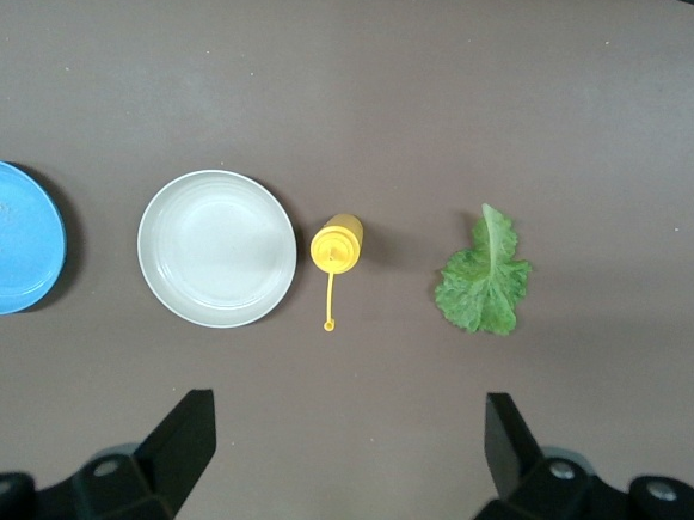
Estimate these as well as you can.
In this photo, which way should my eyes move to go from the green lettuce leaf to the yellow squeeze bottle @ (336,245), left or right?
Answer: left
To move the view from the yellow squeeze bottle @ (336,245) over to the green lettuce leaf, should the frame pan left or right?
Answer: right
